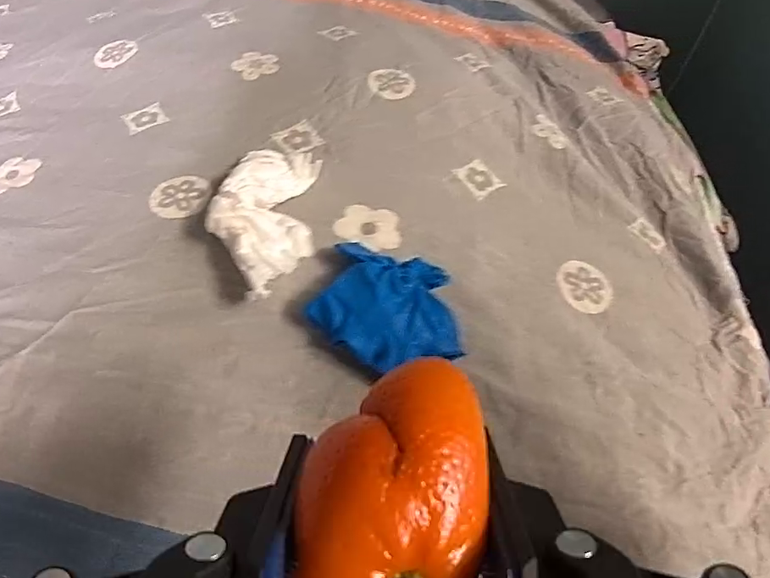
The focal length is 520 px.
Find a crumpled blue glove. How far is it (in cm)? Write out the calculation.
Pixel: (388, 320)
Opposite edges: (333, 282), (459, 345)
Size in pixels = √((459 - 333)² + (345 - 282)²) = 141 px
True size ≈ 7.7 cm
Depth = focal length · true size / size in pixels = 520 · 7.7 / 141 = 28.4 cm
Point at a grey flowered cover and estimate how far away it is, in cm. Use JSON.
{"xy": [7, 252], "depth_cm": 27.2}
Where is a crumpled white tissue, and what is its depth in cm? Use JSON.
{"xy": [261, 219], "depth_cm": 30.4}
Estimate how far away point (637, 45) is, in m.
0.731
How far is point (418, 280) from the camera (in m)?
0.294
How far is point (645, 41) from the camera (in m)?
0.736
